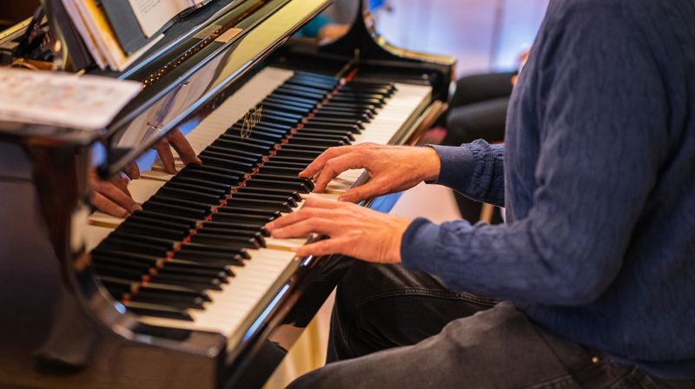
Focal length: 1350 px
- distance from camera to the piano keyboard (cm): 206
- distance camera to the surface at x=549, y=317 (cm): 185
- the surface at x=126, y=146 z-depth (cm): 175
